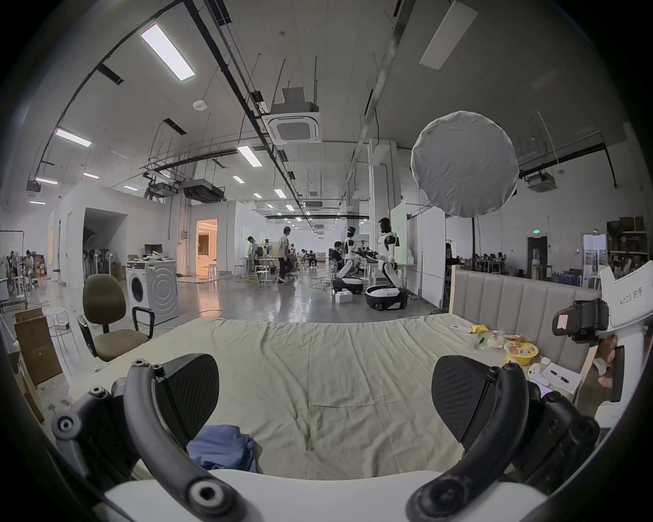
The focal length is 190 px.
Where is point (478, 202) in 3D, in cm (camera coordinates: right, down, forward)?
(115.3, -45.6, 113.5)

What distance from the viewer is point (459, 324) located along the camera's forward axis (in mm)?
1050

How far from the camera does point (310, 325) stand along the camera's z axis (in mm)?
1232

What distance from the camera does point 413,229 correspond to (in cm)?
408.6

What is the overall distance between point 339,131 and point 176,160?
6449 mm

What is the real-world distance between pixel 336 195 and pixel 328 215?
117.6cm

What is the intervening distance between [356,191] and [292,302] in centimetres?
547.5

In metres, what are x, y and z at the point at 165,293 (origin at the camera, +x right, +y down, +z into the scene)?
(-2.196, 0.431, 2.014)

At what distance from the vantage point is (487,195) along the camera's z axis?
1.053 metres

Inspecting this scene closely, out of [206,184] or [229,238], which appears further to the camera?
[229,238]

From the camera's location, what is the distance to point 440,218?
277.7 cm

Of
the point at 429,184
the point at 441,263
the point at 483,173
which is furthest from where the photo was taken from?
the point at 441,263

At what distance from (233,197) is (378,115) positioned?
623.8cm

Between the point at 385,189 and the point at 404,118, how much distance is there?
246.3 centimetres

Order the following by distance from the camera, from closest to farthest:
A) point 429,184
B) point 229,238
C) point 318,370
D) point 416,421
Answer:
point 416,421, point 318,370, point 429,184, point 229,238

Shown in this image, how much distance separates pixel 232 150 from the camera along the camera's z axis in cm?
425.8

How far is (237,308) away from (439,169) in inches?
140.74

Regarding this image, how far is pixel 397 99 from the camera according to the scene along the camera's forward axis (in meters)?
3.649

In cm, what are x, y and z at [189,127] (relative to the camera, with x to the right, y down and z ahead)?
(-452.1, -442.6, 427.2)

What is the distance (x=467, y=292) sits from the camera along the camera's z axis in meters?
1.121

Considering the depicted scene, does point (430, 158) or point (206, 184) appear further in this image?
point (206, 184)

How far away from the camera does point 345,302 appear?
373.3cm

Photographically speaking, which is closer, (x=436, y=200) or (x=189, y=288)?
(x=436, y=200)
